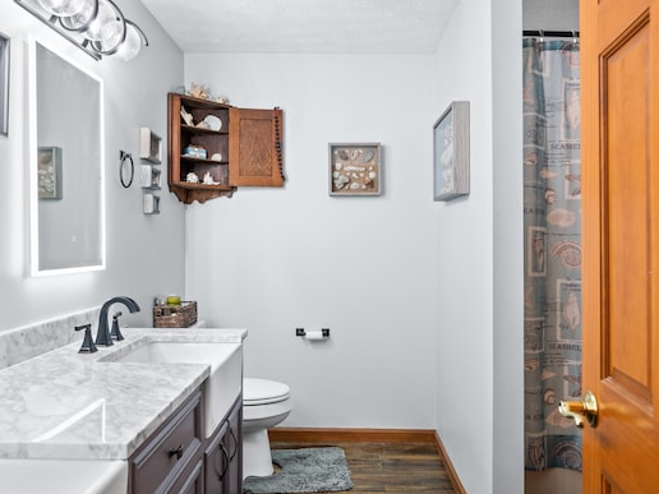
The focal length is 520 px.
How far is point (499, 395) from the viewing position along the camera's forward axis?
2.06 m

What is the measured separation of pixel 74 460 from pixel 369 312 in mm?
2445

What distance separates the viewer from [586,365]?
1053 mm

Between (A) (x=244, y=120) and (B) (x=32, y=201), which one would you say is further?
(A) (x=244, y=120)

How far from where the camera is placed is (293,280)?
3.30m

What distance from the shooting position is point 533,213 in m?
2.16

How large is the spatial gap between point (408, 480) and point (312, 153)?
1.97 meters

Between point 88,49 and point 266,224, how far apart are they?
5.01 ft

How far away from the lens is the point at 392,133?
129 inches

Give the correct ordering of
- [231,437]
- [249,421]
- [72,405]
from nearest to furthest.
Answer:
[72,405] < [231,437] < [249,421]

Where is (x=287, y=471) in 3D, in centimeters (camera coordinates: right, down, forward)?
(-22, 121, 281)

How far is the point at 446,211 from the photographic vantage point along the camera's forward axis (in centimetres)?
293

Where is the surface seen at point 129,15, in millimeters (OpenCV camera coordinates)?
(-947, -1095, 2438)

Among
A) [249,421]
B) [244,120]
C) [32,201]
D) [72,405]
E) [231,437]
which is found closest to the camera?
[72,405]

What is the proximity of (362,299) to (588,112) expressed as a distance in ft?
7.76

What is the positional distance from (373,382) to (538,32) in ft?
7.17

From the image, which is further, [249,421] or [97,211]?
[249,421]

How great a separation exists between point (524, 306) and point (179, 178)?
2012 mm

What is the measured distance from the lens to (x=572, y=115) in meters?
2.14

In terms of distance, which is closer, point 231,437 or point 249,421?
point 231,437

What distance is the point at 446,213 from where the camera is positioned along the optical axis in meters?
2.93

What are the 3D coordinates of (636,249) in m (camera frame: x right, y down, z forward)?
(0.50, 0.00, 0.84)

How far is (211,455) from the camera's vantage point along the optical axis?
1723mm
